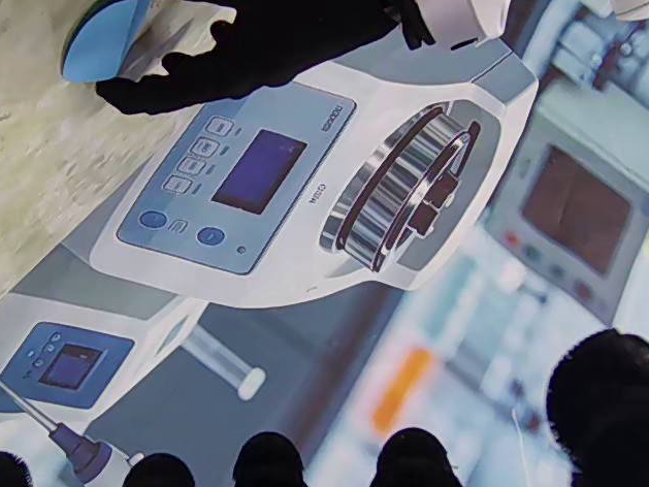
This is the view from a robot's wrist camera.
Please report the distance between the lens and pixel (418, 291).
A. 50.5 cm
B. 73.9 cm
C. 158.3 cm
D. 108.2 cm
B

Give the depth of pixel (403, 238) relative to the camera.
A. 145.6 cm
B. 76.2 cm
B

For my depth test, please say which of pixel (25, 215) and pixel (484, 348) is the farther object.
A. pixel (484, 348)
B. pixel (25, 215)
A

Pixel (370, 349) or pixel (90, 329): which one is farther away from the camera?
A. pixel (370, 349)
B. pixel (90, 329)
A

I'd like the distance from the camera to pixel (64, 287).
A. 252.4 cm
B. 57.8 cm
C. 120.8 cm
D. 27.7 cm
B

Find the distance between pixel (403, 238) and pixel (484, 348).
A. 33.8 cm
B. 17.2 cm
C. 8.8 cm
B

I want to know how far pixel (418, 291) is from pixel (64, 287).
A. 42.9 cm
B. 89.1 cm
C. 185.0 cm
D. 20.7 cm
A

